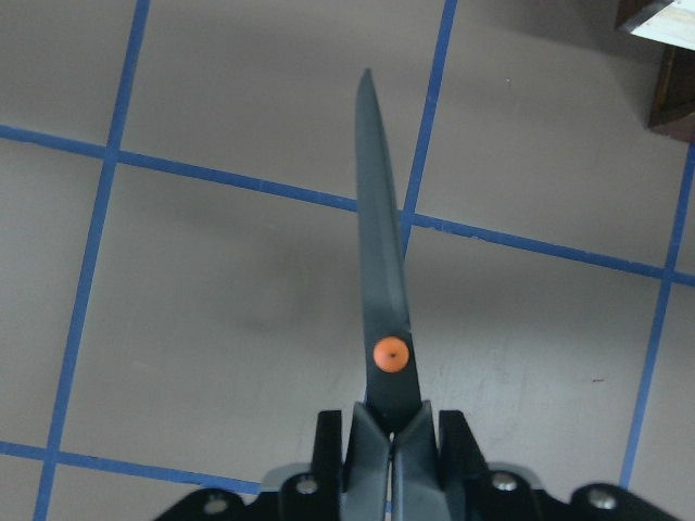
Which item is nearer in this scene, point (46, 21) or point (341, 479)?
point (341, 479)

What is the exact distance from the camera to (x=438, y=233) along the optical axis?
42.0cm

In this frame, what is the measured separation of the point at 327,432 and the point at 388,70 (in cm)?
34.1

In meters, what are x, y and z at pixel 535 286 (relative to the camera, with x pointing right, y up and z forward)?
(0.157, -0.023, 0.429)

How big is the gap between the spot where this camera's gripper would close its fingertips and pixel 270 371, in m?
0.262

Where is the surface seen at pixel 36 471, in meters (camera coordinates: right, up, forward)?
(-0.249, -0.167, 0.393)

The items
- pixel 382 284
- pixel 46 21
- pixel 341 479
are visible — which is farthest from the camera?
pixel 46 21

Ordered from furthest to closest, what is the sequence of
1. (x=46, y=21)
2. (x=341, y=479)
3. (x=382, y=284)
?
(x=46, y=21) → (x=382, y=284) → (x=341, y=479)

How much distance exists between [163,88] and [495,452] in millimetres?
406

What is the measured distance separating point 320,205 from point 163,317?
0.505 ft

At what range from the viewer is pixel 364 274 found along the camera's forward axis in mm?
154

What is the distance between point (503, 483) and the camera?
0.112 m

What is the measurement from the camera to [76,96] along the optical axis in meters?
0.388

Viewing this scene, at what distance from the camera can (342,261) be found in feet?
1.352

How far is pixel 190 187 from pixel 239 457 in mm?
222

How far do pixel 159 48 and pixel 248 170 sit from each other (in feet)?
0.384

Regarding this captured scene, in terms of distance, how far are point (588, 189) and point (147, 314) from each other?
0.381 meters

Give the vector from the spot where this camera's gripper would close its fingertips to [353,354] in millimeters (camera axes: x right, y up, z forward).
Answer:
(-11, -20, 255)

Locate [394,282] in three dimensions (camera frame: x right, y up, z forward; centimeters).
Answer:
(1.3, -0.7, 15.0)

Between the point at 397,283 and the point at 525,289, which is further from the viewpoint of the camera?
the point at 525,289

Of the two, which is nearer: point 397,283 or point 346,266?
point 397,283

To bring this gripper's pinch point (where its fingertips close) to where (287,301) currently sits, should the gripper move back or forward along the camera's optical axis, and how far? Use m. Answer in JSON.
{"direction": "forward", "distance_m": 0.248}

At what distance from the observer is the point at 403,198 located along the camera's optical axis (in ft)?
1.365

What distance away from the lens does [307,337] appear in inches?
16.18

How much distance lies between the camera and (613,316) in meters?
0.437

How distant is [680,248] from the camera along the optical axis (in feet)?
1.449

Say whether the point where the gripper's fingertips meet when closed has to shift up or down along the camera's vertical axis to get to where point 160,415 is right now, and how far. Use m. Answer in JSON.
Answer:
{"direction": "down", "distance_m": 0.066}
